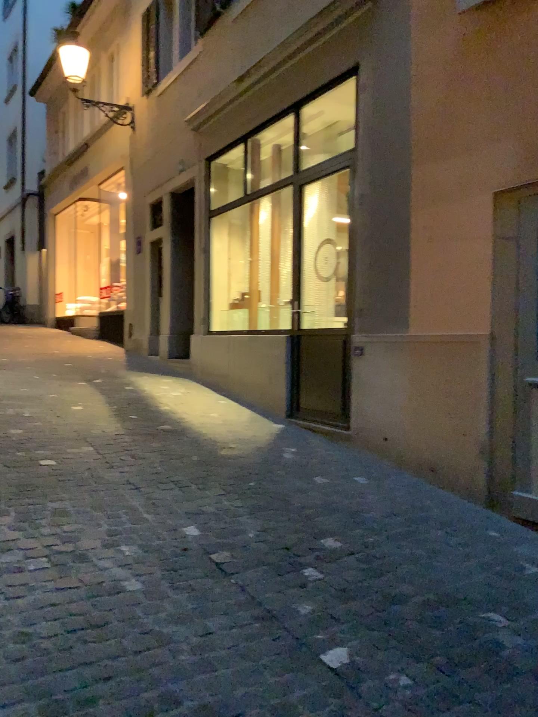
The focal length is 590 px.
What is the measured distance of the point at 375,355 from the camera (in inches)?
185

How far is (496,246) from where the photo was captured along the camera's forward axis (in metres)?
3.66

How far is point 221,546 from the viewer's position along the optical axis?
3088 mm

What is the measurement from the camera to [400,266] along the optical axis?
4.45 m

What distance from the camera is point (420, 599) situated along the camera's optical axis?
266 cm

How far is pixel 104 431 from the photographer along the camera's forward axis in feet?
16.2

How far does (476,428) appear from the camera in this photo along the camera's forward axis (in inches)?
150

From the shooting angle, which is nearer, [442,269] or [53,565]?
[53,565]

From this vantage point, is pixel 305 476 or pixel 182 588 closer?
pixel 182 588

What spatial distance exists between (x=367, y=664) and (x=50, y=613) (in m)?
1.23

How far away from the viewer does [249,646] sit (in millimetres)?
2256

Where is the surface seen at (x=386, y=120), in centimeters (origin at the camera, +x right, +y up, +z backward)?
(92, 178, -458)

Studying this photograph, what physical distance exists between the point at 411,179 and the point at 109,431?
3.13 metres

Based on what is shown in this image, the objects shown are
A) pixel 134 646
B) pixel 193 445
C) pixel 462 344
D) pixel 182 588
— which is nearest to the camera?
pixel 134 646

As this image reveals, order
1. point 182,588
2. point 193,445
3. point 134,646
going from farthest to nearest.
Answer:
point 193,445 → point 182,588 → point 134,646

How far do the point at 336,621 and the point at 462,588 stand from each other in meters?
0.69

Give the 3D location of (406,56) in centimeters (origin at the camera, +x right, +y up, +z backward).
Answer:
(103, 220, -442)

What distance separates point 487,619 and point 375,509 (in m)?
1.15

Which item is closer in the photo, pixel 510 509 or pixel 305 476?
pixel 510 509

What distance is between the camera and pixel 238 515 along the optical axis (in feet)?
11.4

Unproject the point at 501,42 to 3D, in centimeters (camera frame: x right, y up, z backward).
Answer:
(144, 190, -365)

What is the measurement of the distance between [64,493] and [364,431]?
2378mm

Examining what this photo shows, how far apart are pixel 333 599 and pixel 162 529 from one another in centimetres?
105
